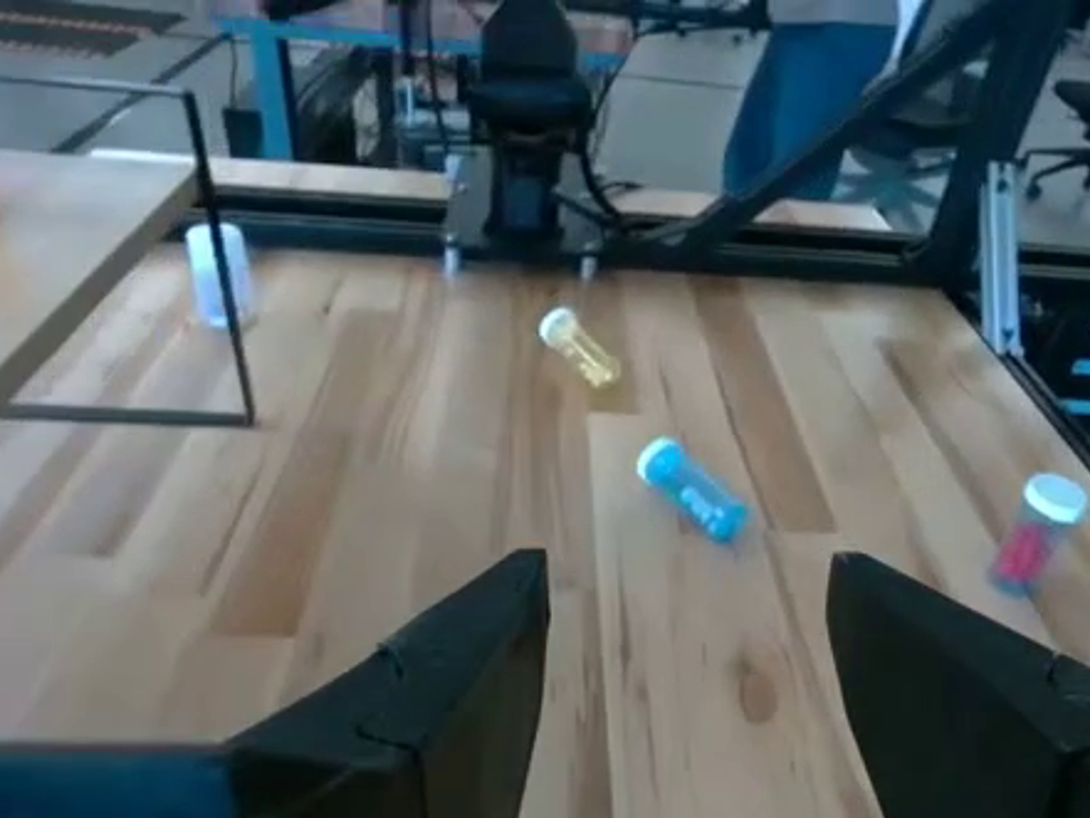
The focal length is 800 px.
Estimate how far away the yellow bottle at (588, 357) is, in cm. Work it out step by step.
Actual span ≈ 6.5 cm
Endpoints: (546, 315), (613, 382)
Span in the image = √((613 - 546)² + (382 - 315)²) = 95 px
Distance from the camera = focal length × actual span / span in the image = 800 × 6.5 / 95 = 54.7 cm
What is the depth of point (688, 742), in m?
0.325
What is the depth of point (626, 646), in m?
0.360
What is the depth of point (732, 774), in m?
0.316
